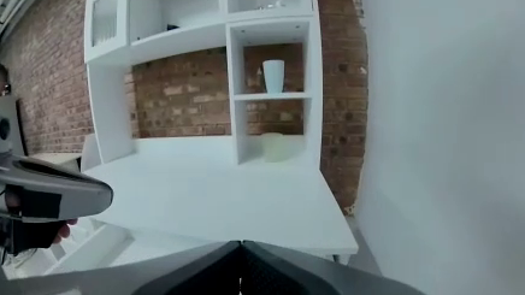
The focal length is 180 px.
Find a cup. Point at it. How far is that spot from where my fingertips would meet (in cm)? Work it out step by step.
Where the fingertips would meet: pixel (234, 245), depth ~ 10.7 cm
Cup: pixel (273, 77), depth ~ 63.0 cm
Forward = object depth - fingertip depth = 63.0 - 10.7 = 52.3 cm
Right of the fingertips ~ 11.0 cm
Down from the fingertips ~ -35.2 cm
Straight-line distance = sqrt(forward**2 + right**2 + down**2) = sqrt(52.3**2 + 11.0**2 + (-35.2)**2) = 64.0 cm
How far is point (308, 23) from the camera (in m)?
0.491
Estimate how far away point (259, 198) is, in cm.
46.8
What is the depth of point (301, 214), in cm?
38.3
